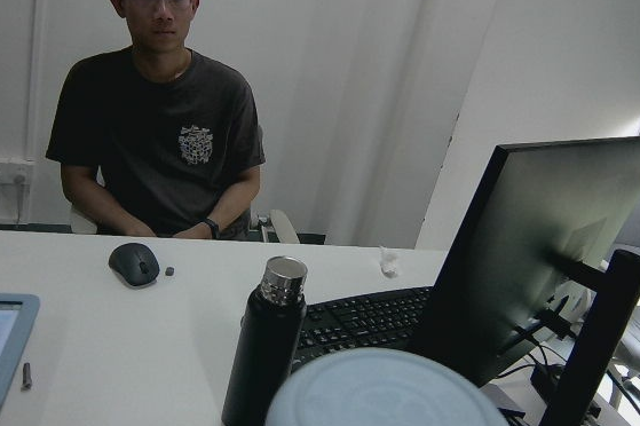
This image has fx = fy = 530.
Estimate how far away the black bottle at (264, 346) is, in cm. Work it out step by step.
Actual span ≈ 6.6 cm
Edge pixels: (238, 340), (292, 354)
Span in pixels = √((292 - 238)² + (354 - 340)²) = 56 px
Depth = focal length × actual span / span in pixels = 530 × 6.6 / 56 = 62.5 cm
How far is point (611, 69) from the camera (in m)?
2.00
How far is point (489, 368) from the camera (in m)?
0.62
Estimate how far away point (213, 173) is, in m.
1.36
